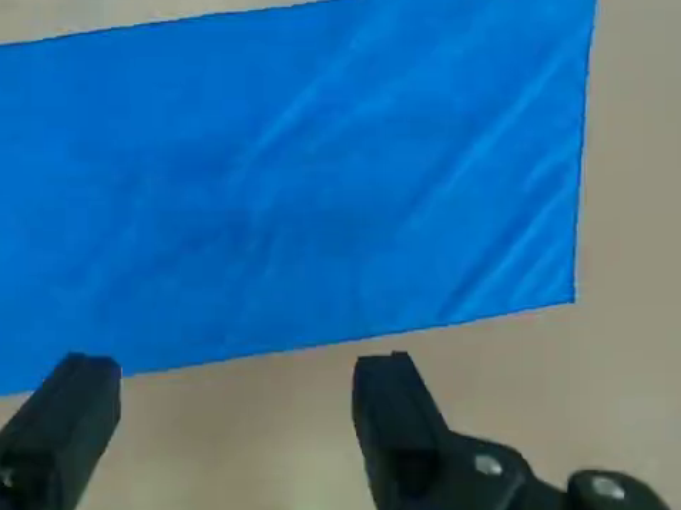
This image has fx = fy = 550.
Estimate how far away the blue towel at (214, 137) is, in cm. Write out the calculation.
Physical size ≈ 33.9 cm
Edge pixels: (196, 18), (249, 353)
Size in pixels = √((249 − 196)² + (353 − 18)²) = 339 px
Distance = focal length × physical size / size in pixels = 550 × 33.9 / 339 = 55.0 cm
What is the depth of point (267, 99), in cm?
51.4
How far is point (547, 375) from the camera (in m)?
0.615
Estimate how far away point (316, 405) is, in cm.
60.2
